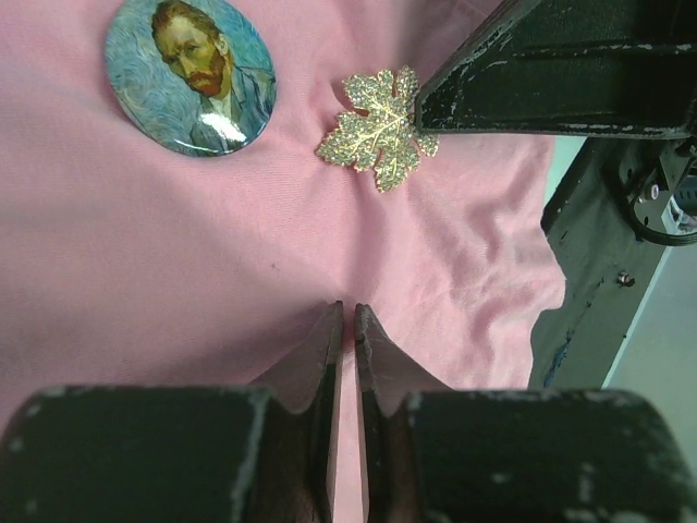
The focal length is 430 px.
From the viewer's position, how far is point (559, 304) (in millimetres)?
208

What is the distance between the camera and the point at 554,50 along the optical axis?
13.0 centimetres

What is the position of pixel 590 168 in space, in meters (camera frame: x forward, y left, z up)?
(0.241, -0.136, 0.055)

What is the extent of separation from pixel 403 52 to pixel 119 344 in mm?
134

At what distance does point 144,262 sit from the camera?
0.367ft

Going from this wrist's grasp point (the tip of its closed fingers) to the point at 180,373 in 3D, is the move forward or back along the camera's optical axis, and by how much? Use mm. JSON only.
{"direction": "back", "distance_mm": 29}

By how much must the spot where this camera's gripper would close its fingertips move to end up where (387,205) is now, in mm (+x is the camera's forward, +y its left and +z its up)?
(5, -14, 39)

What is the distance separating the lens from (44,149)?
0.319 feet

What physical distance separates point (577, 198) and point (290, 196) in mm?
177

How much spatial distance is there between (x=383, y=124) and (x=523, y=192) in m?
0.086

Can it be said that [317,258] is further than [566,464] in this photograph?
Yes

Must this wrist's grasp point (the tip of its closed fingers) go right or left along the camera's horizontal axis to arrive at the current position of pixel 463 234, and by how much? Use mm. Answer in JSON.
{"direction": "right", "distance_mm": 48}

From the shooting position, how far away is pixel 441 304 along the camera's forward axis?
17.9cm

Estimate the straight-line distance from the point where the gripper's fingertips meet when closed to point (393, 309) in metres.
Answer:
0.021

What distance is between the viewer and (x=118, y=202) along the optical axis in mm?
107

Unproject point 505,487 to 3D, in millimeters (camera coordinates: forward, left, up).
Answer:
(30, -11, -16)

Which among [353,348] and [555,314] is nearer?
[353,348]

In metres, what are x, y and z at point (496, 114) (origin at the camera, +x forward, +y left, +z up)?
(0.141, -0.048, 0.050)

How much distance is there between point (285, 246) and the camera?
136 millimetres

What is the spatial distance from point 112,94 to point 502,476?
0.384ft

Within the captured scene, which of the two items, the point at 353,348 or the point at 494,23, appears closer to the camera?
the point at 494,23

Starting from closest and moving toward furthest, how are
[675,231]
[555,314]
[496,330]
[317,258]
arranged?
[317,258] < [496,330] < [555,314] < [675,231]

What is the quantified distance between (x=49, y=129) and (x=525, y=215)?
182mm

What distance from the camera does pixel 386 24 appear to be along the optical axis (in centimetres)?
14.9

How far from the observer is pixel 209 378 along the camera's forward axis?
12.5 cm

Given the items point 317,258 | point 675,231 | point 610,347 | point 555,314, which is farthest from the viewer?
point 675,231

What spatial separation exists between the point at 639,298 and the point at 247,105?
11.48 inches
